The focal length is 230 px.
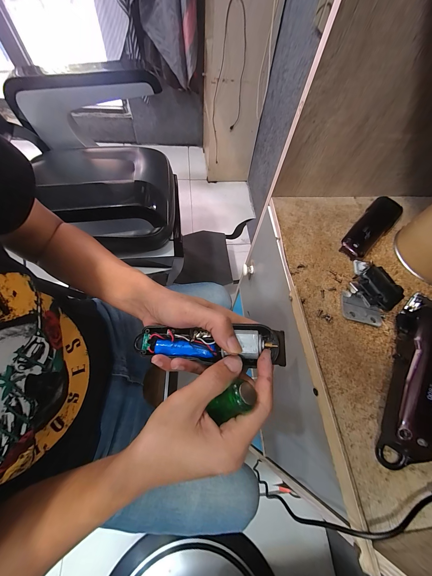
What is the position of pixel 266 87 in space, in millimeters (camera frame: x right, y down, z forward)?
(248, -977, 1102)

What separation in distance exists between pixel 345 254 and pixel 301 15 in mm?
1127

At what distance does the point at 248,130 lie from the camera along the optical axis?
132.4 centimetres

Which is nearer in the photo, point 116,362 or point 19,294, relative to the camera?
point 19,294

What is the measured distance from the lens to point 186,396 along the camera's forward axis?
192 mm

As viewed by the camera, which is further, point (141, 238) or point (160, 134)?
point (160, 134)

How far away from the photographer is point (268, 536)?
0.810 metres

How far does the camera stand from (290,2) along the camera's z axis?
89.7cm

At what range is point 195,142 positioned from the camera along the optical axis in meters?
1.771

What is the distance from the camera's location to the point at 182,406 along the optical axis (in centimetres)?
18.9

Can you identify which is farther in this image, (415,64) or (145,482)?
(415,64)

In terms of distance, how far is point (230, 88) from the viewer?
119.4 centimetres

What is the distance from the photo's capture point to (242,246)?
4.607 ft

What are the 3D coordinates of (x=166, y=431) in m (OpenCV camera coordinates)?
(-0.040, 0.118, 0.186)

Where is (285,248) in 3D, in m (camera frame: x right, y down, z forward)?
(0.094, -0.053, 0.306)

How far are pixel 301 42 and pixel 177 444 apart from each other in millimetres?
1289

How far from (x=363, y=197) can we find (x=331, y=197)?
5.4cm

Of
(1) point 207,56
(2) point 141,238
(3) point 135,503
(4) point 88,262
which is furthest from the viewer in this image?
(1) point 207,56

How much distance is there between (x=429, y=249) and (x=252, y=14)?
123.7 centimetres

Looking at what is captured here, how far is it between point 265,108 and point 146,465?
1.550 meters

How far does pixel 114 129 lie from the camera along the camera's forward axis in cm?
167.3

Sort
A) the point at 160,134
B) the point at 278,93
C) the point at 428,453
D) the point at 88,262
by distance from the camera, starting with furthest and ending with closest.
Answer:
the point at 160,134
the point at 278,93
the point at 88,262
the point at 428,453

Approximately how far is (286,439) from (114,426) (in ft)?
1.012
